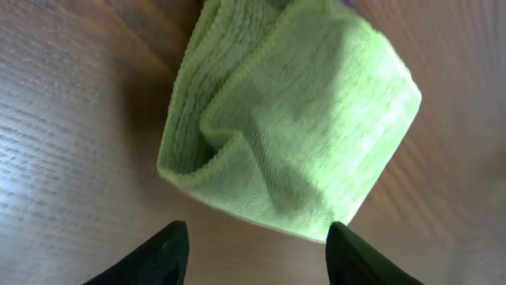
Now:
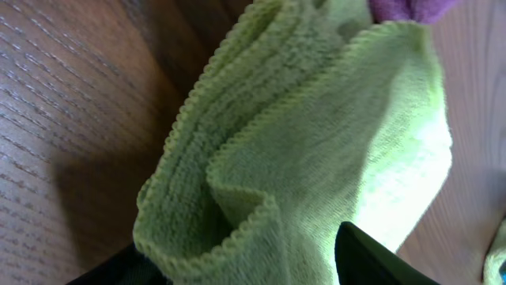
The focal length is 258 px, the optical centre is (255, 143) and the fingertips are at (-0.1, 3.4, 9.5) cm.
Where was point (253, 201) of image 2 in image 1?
[226, 139]
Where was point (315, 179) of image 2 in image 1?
[289, 121]
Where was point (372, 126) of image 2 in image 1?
[325, 72]
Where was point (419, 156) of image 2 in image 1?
[381, 91]
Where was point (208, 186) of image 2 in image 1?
[202, 134]
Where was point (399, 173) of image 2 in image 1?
[365, 108]
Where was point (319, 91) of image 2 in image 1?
[268, 54]
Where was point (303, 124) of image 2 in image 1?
[264, 80]
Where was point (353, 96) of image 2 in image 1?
[297, 53]
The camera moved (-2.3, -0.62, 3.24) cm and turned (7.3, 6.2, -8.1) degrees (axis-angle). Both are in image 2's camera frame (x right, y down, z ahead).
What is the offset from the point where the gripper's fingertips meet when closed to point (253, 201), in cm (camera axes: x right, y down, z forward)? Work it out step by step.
In image 1: (226, 139)
Lens distortion: small
Without the rotation = (226, 139) rotated by (-7.3, -6.2, 8.1) degrees = (196, 166)
Shift in x = 196 - 253 = -57 px
Pixels from centre = 196 - 255 = -59 px
Depth = (focal length * move right - pixels from centre * move ahead) / shift = (258 * (-2.3) - (-59) * 3.24) / (-57) = (-593.4 - (-191.16)) / (-57) = -402.24 / (-57) = 7.1 cm
Right of the camera = (x - centre x) * depth / focal length = (253 - 255) * 7.1 / 258 = -0.1 cm
Down from the camera = (y - centre y) * depth / focal length = (201 - 143) * 7.1 / 258 = 1.6 cm
Offset = (right, down, depth) - fingertips = (-0.1, 1.6, 7.1) - (-0.1, 3.4, 9.5) = (0.0, -1.8, -2.4) cm
Would closing now pinch that exact spot? no
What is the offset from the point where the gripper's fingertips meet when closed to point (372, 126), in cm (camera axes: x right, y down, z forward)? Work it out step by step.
In image 1: (325, 72)
Lens distortion: small
Without the rotation = (325, 72) rotated by (-7.3, -6.2, 8.1) degrees = (301, 116)
Shift in x = 301 - 372 = -71 px
Pixels from centre = 301 - 255 = 46 px
Depth = (focal length * move right - pixels from centre * move ahead) / shift = (258 * (-2.3) - 46 * 3.24) / (-71) = (-593.4 - 149.04) / (-71) = -742.44 / (-71) = 10.5 cm
Right of the camera = (x - centre x) * depth / focal length = (372 - 255) * 10.5 / 258 = 4.8 cm
Down from the camera = (y - centre y) * depth / focal length = (126 - 143) * 10.5 / 258 = -0.7 cm
Offset = (right, down, depth) - fingertips = (4.8, -0.7, 10.5) - (-0.1, 3.4, 9.5) = (4.9, -4.1, 1.0) cm
Would closing now pinch that exact spot? no
